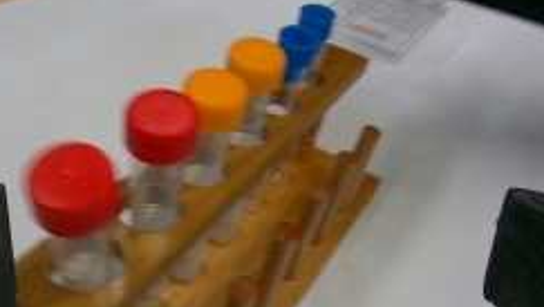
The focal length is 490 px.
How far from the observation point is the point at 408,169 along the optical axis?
0.353 m

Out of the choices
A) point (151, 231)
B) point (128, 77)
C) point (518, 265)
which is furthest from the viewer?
point (128, 77)

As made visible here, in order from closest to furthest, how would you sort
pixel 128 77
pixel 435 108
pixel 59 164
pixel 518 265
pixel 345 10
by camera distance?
1. pixel 518 265
2. pixel 59 164
3. pixel 128 77
4. pixel 435 108
5. pixel 345 10

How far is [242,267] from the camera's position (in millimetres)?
239

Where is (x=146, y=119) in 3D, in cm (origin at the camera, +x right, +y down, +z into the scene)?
(-3.3, -0.9, 12.7)

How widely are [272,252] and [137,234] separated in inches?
2.16

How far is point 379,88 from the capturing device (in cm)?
43.2

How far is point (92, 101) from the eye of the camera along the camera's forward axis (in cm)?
34.5

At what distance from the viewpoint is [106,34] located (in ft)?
1.390

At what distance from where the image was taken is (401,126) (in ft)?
1.290

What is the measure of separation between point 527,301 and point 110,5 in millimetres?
467

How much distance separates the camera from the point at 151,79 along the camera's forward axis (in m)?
0.381

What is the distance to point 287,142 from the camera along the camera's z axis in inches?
8.40

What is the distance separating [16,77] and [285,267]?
0.905 feet

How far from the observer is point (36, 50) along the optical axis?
38.5 cm

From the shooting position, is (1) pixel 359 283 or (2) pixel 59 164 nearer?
(2) pixel 59 164

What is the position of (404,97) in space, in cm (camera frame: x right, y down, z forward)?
(10.7, -4.6, 42.7)

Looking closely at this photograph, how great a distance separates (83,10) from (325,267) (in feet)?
1.124

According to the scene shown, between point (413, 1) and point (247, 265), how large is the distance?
1.023 feet

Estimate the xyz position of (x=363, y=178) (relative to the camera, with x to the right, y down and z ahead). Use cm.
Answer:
(5.5, 1.6, 31.2)

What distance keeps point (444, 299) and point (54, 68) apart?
0.316 meters

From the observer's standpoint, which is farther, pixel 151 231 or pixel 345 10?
pixel 345 10

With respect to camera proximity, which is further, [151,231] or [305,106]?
[305,106]
